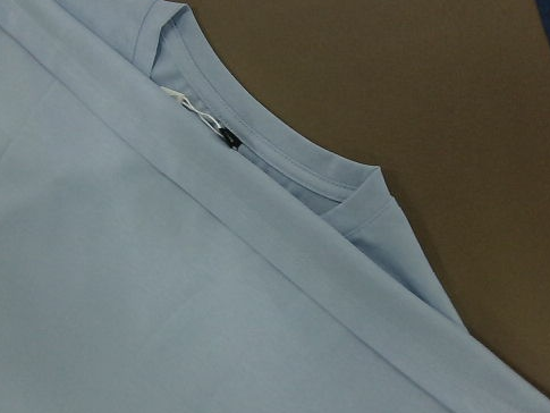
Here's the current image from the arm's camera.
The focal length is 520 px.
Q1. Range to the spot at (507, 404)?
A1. 11 inches.

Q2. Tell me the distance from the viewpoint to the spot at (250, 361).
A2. 13 inches.

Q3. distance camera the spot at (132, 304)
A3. 14 inches.

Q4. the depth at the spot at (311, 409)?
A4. 12 inches.

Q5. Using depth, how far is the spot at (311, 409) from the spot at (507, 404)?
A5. 4 inches.

